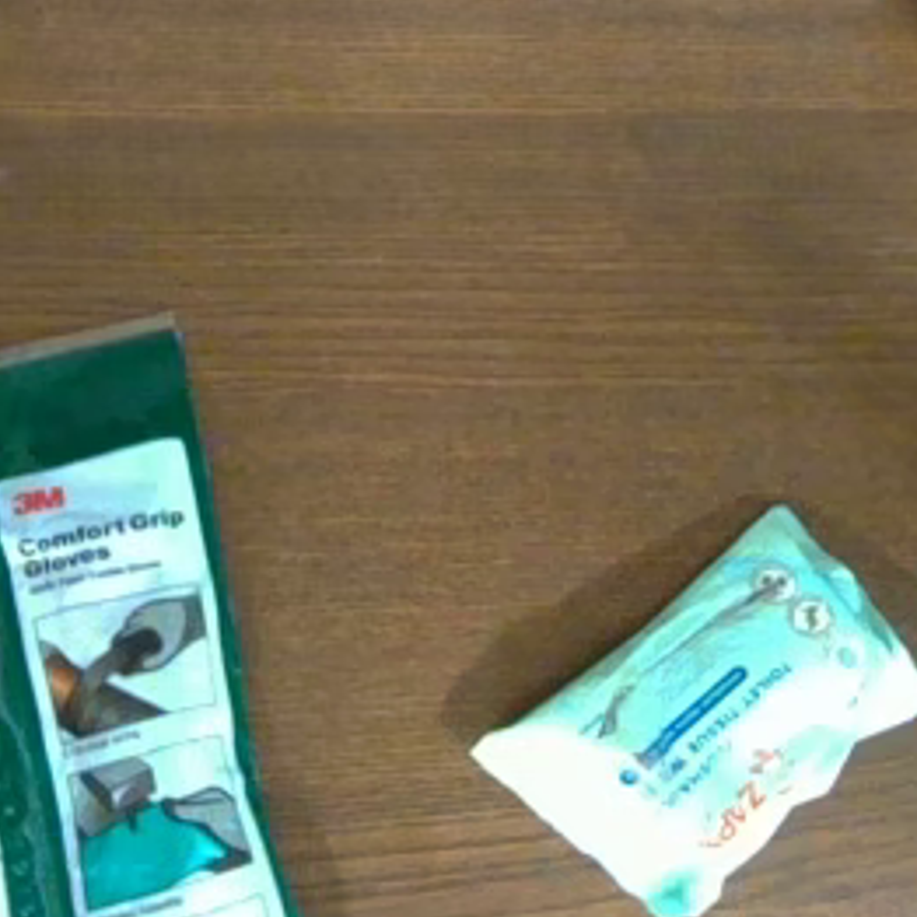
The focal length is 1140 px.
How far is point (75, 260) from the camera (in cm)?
39.3
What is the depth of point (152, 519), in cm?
35.1
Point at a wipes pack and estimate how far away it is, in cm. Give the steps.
Location: (698, 733)
Endpoints: (571, 842), (869, 603)
Size in pixels = sqrt((869 - 571)^2 + (842 - 603)^2) = 382 px
Physical size ≈ 11.4 cm
Distance = focal length * physical size / size in pixels = 1140 * 11.4 / 382 = 34.0 cm
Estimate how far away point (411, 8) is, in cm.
42.6
